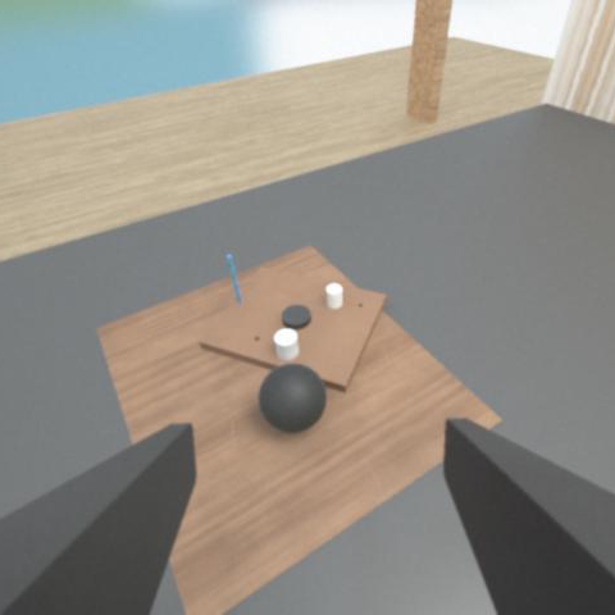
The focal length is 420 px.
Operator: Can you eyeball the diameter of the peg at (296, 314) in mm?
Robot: 30
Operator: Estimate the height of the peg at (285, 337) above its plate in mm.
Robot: 21
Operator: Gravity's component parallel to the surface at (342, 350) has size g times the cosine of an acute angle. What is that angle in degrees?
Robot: 90
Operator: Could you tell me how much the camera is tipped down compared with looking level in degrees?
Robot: 42
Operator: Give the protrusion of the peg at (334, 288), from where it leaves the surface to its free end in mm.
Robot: 21
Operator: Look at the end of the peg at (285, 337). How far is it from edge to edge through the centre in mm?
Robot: 21
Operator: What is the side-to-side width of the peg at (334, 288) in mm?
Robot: 16
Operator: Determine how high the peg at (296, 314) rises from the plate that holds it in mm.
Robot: 8
